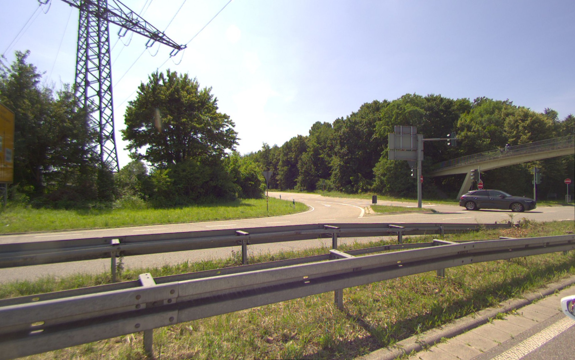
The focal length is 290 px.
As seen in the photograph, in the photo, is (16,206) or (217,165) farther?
(217,165)

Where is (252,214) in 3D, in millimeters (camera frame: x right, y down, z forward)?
(-2364, 1976, 18696)

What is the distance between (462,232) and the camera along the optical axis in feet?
28.2

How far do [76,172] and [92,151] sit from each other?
240 centimetres

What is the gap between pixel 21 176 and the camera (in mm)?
19339

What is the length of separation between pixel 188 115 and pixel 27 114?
34.4 feet

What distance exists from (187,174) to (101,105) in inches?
452

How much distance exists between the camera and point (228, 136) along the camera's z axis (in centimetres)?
2764

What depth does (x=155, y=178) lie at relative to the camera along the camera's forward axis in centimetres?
2057

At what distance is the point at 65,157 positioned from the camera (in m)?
21.0

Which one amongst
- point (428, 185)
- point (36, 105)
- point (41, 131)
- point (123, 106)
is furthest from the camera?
point (428, 185)

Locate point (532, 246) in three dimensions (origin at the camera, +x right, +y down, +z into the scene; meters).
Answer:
(4.35, 1.11, 5.30)

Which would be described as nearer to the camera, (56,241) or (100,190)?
(56,241)

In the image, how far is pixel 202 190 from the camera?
24394 mm

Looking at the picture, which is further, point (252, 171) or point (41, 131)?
point (252, 171)

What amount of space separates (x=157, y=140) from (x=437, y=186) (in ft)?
160

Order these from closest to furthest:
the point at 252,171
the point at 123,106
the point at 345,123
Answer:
the point at 123,106 → the point at 252,171 → the point at 345,123

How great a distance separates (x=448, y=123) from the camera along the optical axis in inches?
2186

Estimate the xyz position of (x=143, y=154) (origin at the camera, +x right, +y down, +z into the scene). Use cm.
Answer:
(-1404, -254, 2830)

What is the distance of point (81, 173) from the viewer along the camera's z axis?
70.2ft

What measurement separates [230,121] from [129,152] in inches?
404

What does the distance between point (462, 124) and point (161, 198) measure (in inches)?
2039

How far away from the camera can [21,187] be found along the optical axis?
1948cm
